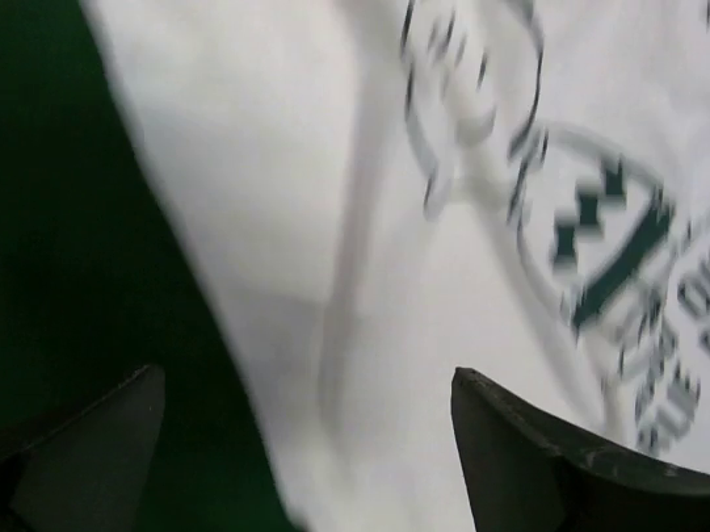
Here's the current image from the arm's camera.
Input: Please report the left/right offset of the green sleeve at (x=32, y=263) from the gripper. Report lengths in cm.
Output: left 9.4 cm
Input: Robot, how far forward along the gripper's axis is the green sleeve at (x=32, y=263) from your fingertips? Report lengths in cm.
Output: about 4.3 cm
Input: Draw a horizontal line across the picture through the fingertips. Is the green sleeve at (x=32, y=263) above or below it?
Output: above
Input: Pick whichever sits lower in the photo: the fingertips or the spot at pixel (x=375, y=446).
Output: the spot at pixel (x=375, y=446)
